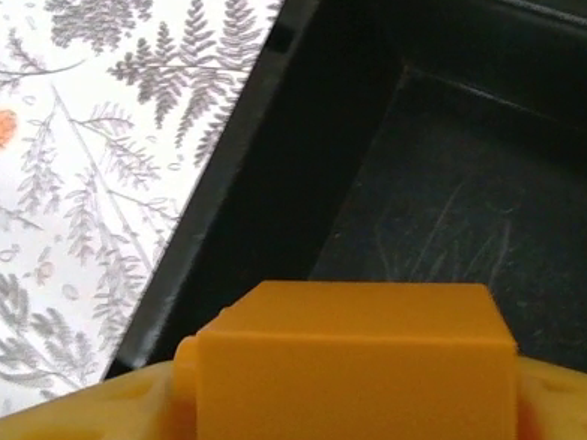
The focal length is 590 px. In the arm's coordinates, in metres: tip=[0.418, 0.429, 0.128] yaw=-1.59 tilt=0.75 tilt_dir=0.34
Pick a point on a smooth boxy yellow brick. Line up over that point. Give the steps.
Smooth boxy yellow brick: pixel (346, 382)
Spot straight below the gripper: (344, 385)
Gap right in the picture ≈ 0.008 m
Gap up in the picture ≈ 0.003 m
Picture right, in the arm's axes = (cos(yaw), sin(yaw)) = (cos(-1.59), sin(-1.59)) = (-0.019, -1.000)
Picture up, in the arm's axes = (-sin(yaw), cos(yaw)) = (1.000, -0.019)
Move = gap right × picture right + gap up × picture up = 0.008 × (-0.019, -1.000) + 0.003 × (1.000, -0.019) = (0.003, -0.008) m
Goal = tip + move = (0.418, 0.429) + (0.003, -0.008) = (0.421, 0.421) m
Length of the move = √(0.003² + (-0.008)²) = 0.009 m
Lined up before the move (within 0.02 m)? 0.009 < 0.02, so yes
